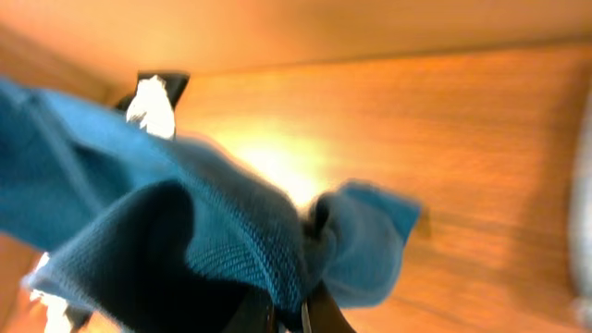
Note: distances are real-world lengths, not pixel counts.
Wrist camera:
distance from pixel <541, 75> to pixel <301, 174> is roughly 325mm
The actual distance between pixel <297, 263> and pixel <403, 298> is close to 318mm.
Pixel <297, 263> lies at roughly 80mm from the camera.
distance from pixel <532, 221> to pixel <39, 311> is roughly 982mm
Comparing pixel <532, 221> with pixel <301, 174>, the object at greater depth is pixel <301, 174>.
The depth of pixel <403, 298> is 343mm.
Pixel <39, 311> lies at roughly 706mm from the camera.
